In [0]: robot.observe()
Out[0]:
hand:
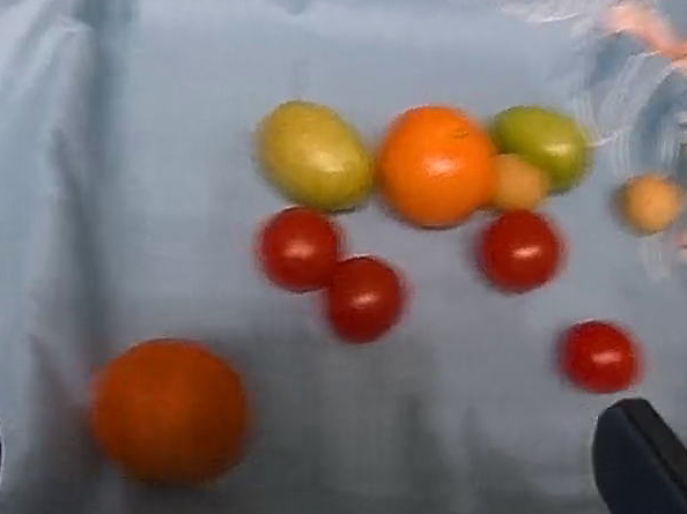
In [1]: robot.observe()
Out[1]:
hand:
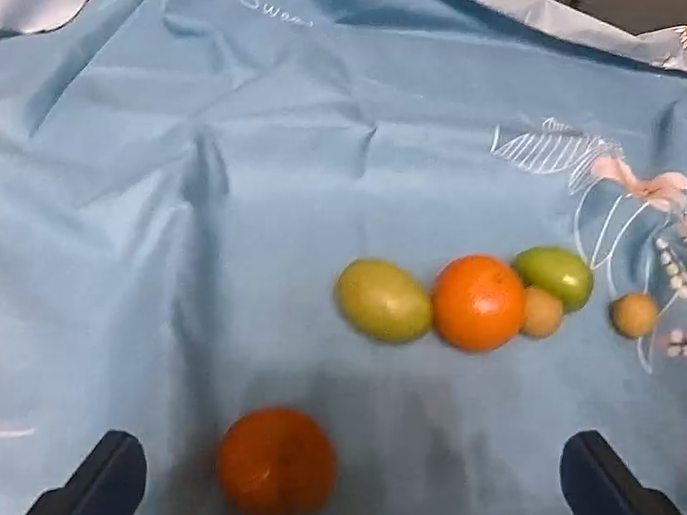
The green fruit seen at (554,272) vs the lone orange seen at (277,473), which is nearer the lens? The lone orange.
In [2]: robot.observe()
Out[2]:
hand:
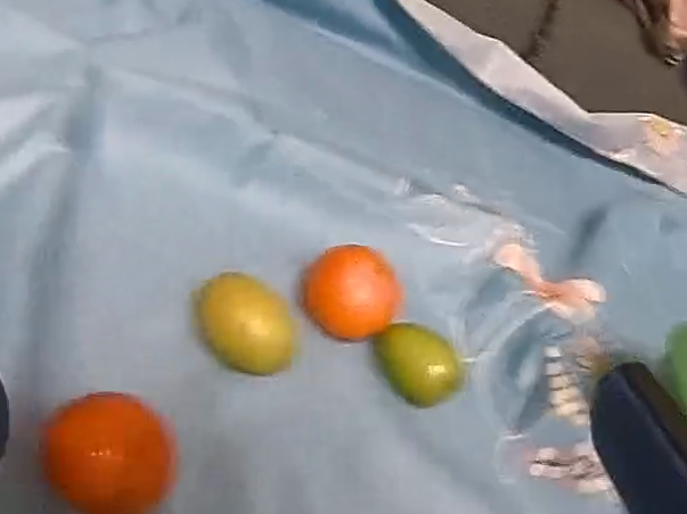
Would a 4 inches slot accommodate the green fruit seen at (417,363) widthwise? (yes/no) Yes.
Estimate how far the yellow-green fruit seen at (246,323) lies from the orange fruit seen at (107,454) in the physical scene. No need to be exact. About 4 inches.
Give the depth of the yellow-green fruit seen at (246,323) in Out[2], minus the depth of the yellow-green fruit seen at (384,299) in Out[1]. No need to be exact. 2 inches.
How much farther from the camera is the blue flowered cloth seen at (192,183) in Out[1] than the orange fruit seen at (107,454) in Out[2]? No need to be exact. 2 inches.
